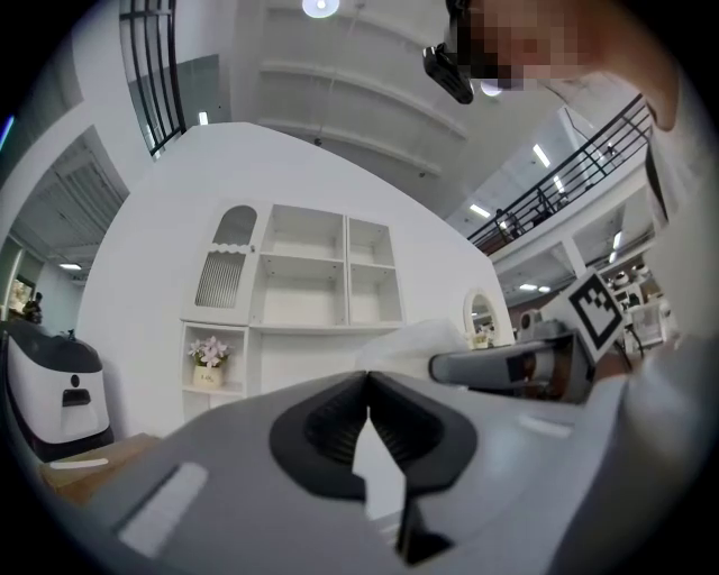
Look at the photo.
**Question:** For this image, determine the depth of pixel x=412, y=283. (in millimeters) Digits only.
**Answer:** 1237

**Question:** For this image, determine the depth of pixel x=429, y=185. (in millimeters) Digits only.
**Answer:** 4732

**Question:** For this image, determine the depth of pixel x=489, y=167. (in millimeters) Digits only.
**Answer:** 3586

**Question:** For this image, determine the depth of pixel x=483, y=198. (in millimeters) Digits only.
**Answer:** 4520

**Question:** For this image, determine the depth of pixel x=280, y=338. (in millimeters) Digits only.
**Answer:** 799

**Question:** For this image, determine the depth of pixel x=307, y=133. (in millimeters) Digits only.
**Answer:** 3099

